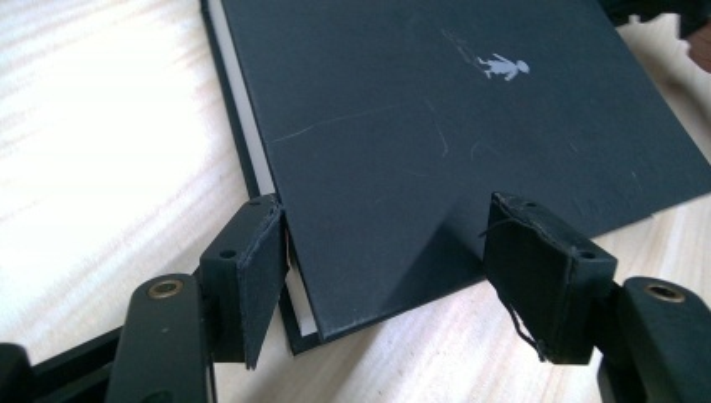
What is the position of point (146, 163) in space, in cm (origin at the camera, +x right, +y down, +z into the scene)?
(-7.1, -1.3, 12.4)

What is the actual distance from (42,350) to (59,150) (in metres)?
0.061

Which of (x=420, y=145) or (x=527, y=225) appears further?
(x=420, y=145)

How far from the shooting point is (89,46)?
0.438 ft

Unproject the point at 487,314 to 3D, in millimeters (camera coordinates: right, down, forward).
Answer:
(53, 45, 145)

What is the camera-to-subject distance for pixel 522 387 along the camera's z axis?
138mm

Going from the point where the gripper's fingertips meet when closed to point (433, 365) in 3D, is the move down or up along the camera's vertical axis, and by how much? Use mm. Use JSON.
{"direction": "down", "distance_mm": 51}

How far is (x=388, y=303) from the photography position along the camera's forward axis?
99mm

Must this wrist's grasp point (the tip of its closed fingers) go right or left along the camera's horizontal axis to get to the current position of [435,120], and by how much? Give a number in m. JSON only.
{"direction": "right", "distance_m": 0.023}

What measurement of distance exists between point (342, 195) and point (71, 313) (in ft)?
0.271

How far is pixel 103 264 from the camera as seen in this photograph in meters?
0.107

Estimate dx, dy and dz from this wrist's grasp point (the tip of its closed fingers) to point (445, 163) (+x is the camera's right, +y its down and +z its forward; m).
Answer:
(0.024, -0.021, 0.021)

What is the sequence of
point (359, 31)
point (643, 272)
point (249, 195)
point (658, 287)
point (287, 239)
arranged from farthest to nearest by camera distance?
point (643, 272) → point (359, 31) → point (249, 195) → point (287, 239) → point (658, 287)

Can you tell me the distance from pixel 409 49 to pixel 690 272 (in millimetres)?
196

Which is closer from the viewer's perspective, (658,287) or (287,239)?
(658,287)

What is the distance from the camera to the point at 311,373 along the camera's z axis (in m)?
0.115

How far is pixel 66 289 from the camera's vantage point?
0.102 metres

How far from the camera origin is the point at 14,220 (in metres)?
0.104

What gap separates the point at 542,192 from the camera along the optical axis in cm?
14.8

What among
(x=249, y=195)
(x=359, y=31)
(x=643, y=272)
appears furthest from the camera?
(x=643, y=272)

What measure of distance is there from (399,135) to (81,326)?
115mm

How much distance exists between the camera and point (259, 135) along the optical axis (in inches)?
4.57

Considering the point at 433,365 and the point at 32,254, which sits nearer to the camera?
the point at 32,254

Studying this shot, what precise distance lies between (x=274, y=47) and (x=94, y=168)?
75 mm

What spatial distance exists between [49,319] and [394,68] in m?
0.146

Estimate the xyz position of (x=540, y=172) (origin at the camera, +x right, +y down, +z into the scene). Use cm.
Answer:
(7.9, -1.3, 15.4)

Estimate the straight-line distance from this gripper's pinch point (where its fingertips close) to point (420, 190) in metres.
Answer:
0.019
